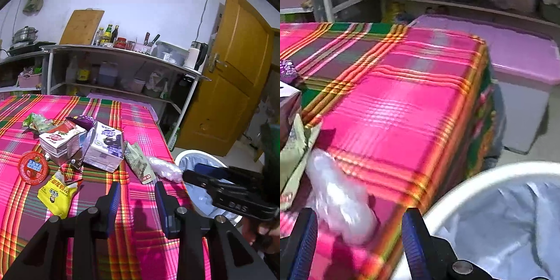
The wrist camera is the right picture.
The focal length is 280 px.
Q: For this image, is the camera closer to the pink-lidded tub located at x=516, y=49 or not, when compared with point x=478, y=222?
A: Nope
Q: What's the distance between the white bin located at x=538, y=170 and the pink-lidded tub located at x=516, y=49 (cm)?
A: distance from the white bin located at x=538, y=170 to the pink-lidded tub located at x=516, y=49 is roughly 68.5 centimeters
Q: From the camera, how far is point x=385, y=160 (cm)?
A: Point x=385, y=160 appears at a camera distance of 19.7 centimeters.
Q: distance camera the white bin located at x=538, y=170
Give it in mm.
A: The white bin located at x=538, y=170 lies at roughly 225 millimeters from the camera.
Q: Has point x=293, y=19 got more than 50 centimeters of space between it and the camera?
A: Yep
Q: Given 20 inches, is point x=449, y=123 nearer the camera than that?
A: Yep
